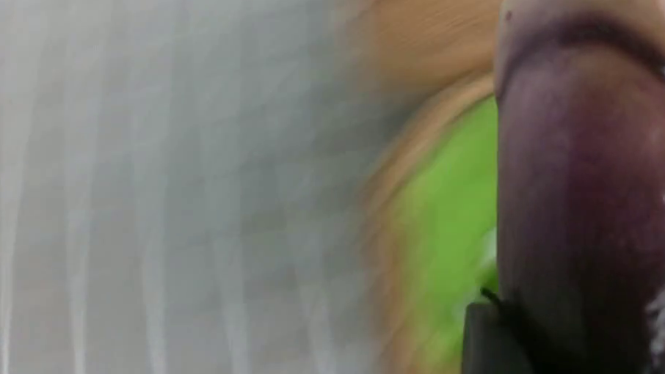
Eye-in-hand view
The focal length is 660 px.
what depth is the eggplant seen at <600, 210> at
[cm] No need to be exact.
9
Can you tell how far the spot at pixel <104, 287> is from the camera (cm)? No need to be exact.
43
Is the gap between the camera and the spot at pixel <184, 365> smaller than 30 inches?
Yes
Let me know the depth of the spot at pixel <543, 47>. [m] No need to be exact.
0.10
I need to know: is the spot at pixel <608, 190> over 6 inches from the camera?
No
